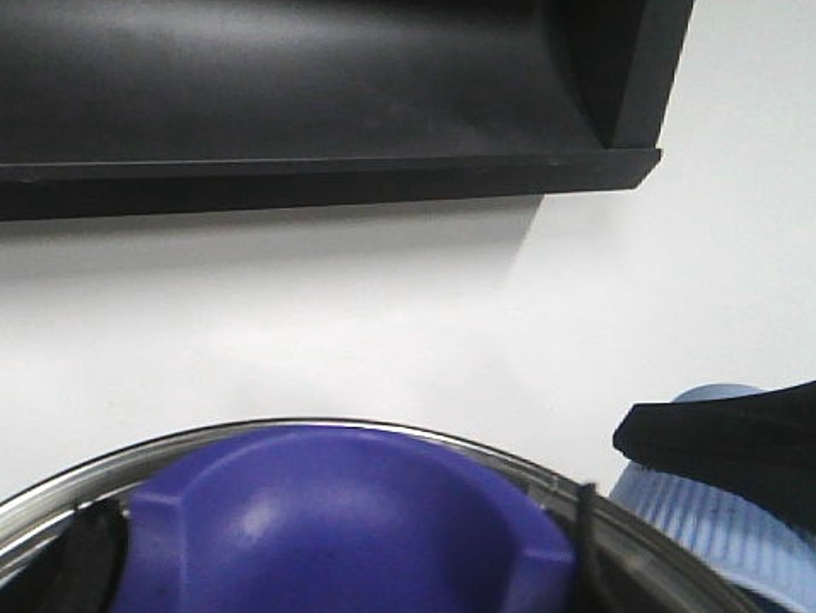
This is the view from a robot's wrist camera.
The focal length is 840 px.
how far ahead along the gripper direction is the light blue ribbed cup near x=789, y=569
9cm.
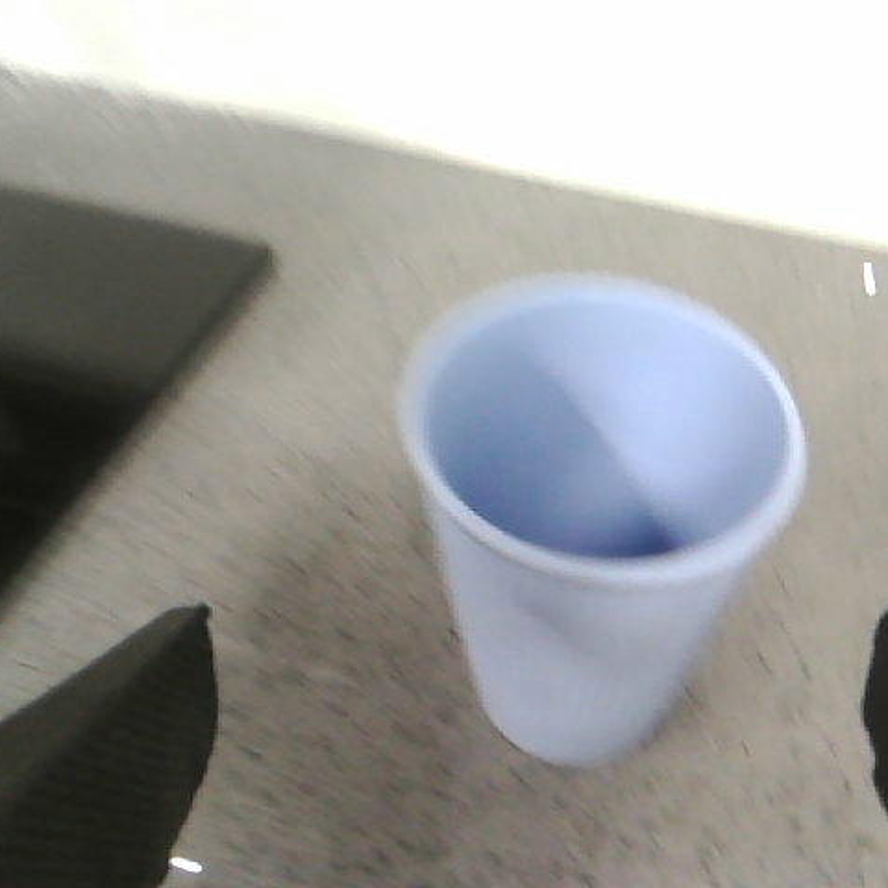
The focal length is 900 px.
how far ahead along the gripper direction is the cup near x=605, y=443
12cm.
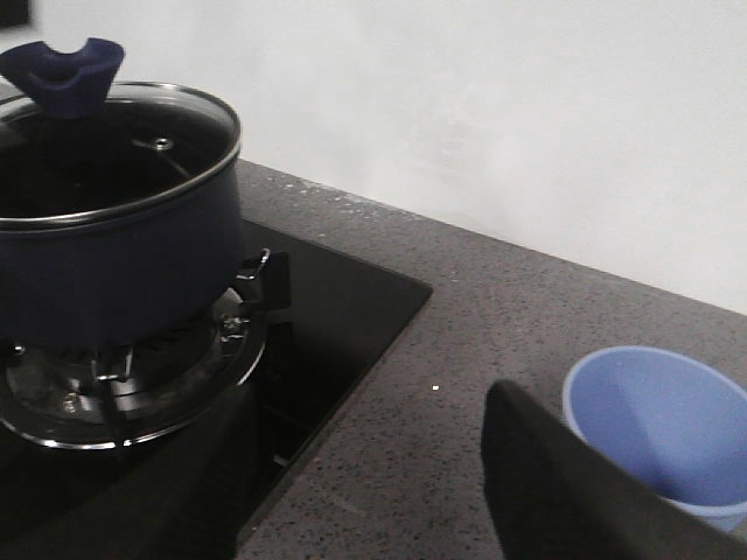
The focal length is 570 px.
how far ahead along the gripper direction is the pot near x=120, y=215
16cm.
